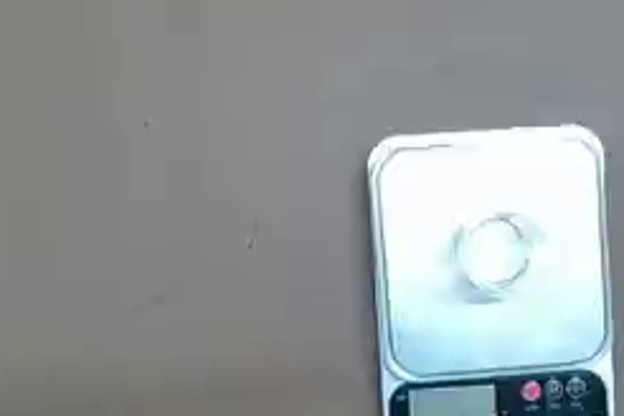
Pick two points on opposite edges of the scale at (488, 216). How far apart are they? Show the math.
True size ≈ 14.3 cm
Opposite edges: (375, 298), (606, 285)
Apparent size = √((606 - 375)² + (298 - 285)²) = 231 px
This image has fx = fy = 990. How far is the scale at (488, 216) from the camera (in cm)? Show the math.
Distance = focal length · true size / apparent size = 990 · 14.3 / 231 = 61.3 cm
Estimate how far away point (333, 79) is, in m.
0.621
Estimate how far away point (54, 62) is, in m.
0.615
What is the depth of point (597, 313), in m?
0.610
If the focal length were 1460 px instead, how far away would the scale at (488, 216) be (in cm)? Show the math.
Distance = focal length · true size / apparent size = 1460 · 14.3 / 231 = 90.4 cm
